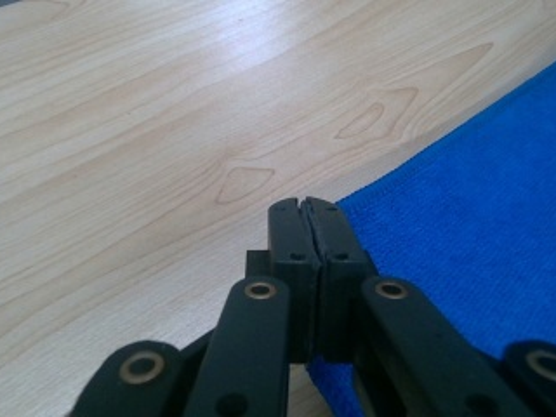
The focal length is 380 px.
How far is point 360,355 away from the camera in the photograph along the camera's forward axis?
3.01 inches

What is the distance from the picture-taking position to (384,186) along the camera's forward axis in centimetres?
17.6

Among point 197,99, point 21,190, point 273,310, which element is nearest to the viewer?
point 273,310

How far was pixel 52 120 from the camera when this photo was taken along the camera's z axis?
17.9 centimetres

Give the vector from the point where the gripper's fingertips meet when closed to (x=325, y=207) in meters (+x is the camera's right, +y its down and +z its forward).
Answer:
(0.010, -0.007, 0.009)

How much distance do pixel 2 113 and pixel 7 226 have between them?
2.59 inches

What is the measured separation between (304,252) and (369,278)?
0.015 metres

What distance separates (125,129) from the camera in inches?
7.11

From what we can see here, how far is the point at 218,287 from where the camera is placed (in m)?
0.146

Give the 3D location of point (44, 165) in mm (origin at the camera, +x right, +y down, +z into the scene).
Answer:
(-107, -19, 166)

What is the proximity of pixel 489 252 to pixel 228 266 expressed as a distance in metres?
0.110

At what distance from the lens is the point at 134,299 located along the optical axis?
0.463ft

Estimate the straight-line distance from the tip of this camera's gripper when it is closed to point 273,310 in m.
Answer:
0.047

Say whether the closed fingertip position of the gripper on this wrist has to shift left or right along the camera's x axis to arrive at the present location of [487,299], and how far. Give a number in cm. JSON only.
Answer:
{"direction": "right", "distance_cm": 7.3}

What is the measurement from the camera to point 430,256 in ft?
0.526

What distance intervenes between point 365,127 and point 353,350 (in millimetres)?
138

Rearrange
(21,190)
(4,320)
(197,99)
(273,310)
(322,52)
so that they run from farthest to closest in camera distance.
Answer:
(322,52), (197,99), (21,190), (4,320), (273,310)

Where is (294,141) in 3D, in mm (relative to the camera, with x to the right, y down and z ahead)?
(8, -33, 186)

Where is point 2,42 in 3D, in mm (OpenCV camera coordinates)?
(-154, -93, 202)

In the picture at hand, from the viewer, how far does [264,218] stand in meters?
0.164

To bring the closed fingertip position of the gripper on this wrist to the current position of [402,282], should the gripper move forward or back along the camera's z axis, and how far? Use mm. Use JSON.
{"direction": "back", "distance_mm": 35}

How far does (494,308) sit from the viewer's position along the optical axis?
0.464 feet

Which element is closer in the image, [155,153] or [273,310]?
[273,310]

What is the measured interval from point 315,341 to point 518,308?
99 millimetres

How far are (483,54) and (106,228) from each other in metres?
0.235

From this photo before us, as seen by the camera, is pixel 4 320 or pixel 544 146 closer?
pixel 4 320

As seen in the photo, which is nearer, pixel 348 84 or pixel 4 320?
pixel 4 320
